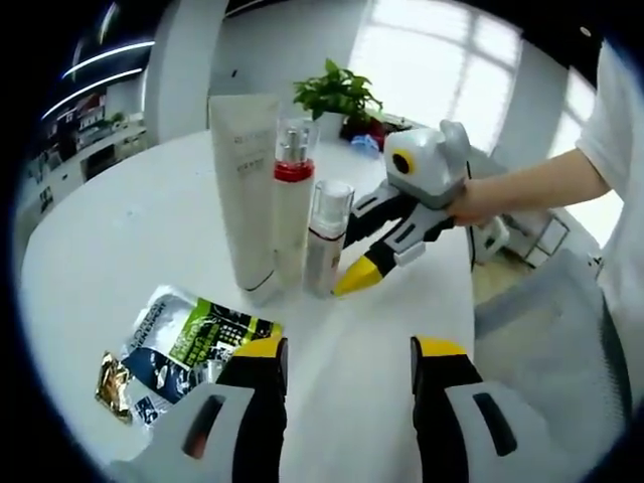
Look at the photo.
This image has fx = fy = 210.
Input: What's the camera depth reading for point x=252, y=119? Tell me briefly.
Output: The depth of point x=252, y=119 is 10.0 cm.
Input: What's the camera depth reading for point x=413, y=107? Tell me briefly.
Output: The depth of point x=413, y=107 is 169.4 cm.
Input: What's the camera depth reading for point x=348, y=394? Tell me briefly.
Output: The depth of point x=348, y=394 is 15.1 cm.
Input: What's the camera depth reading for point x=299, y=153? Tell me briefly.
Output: The depth of point x=299, y=153 is 15.9 cm.
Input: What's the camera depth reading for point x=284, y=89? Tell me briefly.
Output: The depth of point x=284, y=89 is 193.5 cm.
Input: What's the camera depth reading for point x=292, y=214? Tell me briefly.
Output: The depth of point x=292, y=214 is 18.3 cm.
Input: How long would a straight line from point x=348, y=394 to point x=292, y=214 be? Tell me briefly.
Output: The distance of point x=348, y=394 from point x=292, y=214 is about 16.5 cm.
